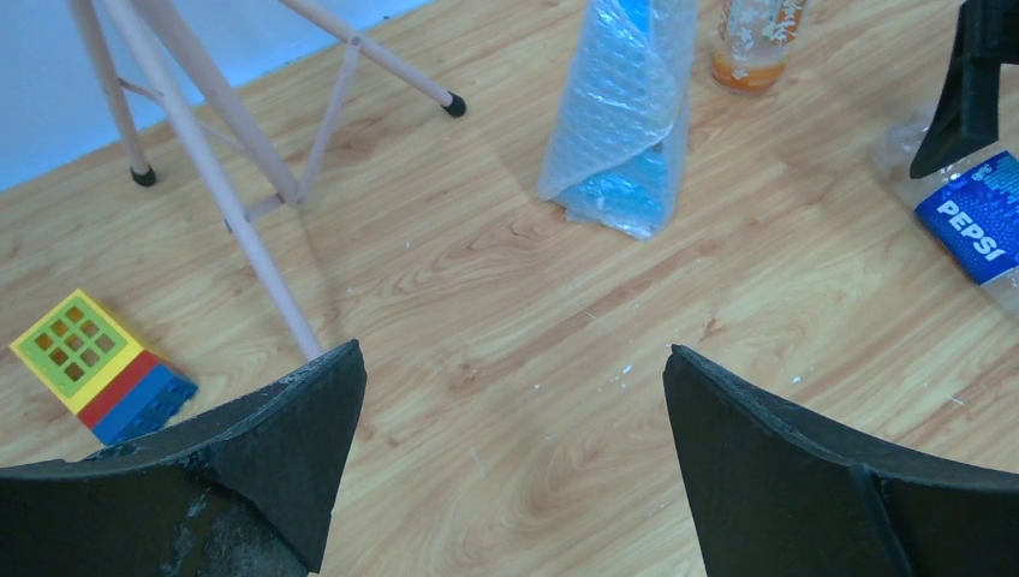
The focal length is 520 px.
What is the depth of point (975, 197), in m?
0.393
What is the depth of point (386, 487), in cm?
37.4
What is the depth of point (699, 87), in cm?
52.1
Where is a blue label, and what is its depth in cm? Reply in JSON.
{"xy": [967, 213], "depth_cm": 39.5}
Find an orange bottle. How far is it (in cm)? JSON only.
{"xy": [744, 29], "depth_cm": 45.5}
